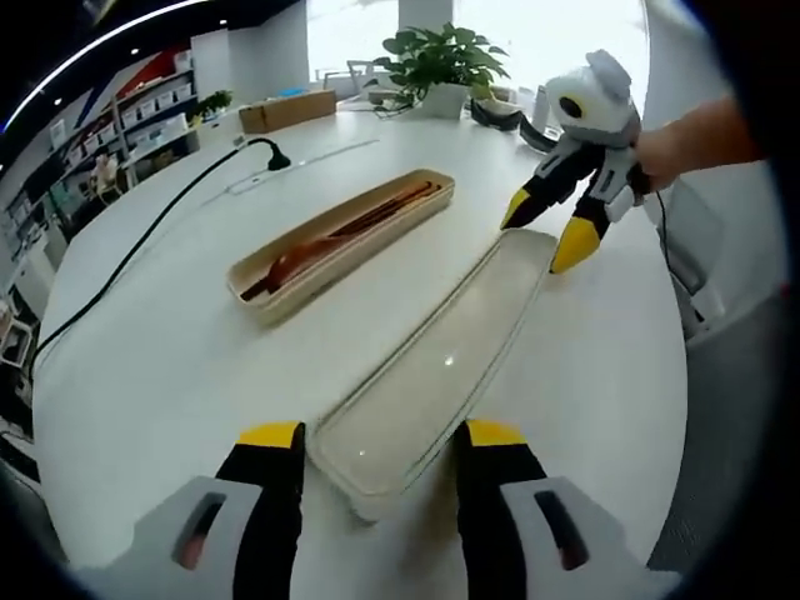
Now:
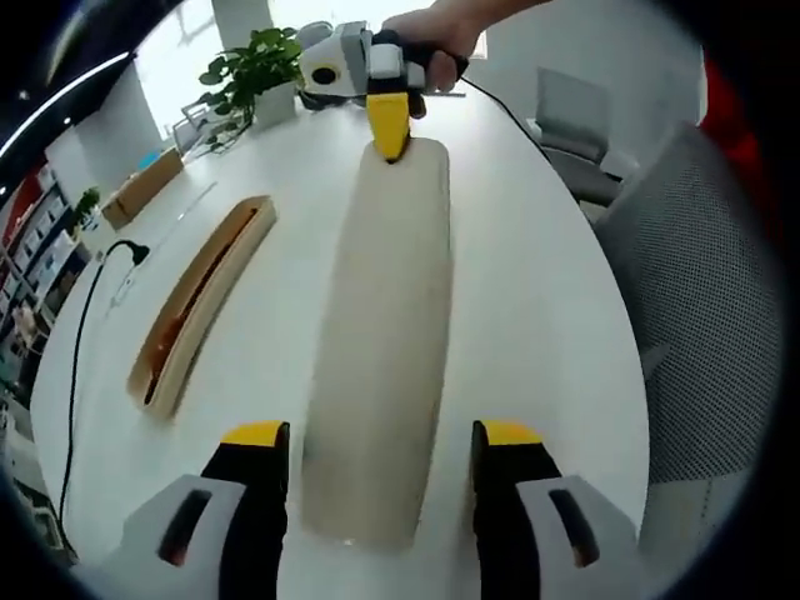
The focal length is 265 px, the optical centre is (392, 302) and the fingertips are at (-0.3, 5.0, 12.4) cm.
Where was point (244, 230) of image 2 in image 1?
[421, 197]
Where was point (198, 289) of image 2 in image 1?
[351, 226]
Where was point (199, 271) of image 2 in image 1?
[356, 210]
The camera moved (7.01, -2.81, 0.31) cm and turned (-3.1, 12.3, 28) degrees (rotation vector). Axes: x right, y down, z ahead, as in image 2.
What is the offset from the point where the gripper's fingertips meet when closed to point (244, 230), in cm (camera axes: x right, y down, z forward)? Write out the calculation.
In image 1: (421, 197)
Lens distortion: too large to triangulate
Depth by eye ≈ 21.6 cm
Right of the camera ≈ -14.0 cm
Down from the camera ≈ -6.8 cm
Offset = (right, down, depth) − fingertips = (-14.0, -6.8, 21.6) − (-0.3, 5.0, 12.4) = (-13.7, -11.8, 9.2) cm
Between the fingers? no
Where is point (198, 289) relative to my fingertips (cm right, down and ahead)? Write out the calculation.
In image 1: (351, 226)
Lens distortion: too large to triangulate
Depth by eye ≈ 19.5 cm
Right of the camera ≈ -17.8 cm
Down from the camera ≈ -1.2 cm
Offset = (right, down, depth) − fingertips = (-17.8, -1.2, 19.5) − (-0.3, 5.0, 12.4) = (-17.5, -6.2, 7.1) cm
Between the fingers? no
